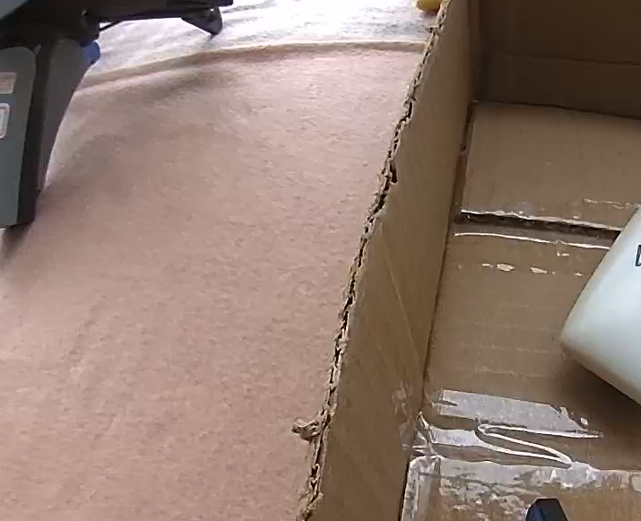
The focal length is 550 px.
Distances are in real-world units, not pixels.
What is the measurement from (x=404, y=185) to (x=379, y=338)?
0.126ft

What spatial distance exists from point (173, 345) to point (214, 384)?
2.4cm

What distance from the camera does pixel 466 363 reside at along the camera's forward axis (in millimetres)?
147

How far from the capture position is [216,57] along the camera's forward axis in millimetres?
322

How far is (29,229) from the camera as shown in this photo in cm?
25.1

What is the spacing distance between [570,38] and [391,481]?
0.614ft

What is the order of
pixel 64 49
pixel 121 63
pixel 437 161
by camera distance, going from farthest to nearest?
pixel 121 63 > pixel 64 49 > pixel 437 161

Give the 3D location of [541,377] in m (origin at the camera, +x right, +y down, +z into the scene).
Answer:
(0.060, 0.031, 0.139)

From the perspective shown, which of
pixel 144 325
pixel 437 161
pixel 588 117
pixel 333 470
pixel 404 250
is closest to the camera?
pixel 333 470

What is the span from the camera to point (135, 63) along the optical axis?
35.9cm

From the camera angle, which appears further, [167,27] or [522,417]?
[167,27]

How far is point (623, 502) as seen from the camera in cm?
11.0

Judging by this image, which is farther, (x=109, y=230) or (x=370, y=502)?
(x=109, y=230)

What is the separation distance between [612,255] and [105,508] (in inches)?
6.45

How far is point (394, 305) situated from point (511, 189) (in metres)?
0.094

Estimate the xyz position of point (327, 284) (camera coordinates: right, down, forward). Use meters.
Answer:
(0.002, 0.008, 0.182)

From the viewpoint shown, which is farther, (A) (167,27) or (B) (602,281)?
(A) (167,27)

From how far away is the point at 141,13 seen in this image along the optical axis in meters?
0.289

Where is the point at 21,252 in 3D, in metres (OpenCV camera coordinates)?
(-0.144, -0.011, 0.239)

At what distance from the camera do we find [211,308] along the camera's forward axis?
0.613 feet

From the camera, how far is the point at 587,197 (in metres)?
0.180

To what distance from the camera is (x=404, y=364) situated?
12.4cm

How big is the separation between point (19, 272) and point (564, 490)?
23.6cm
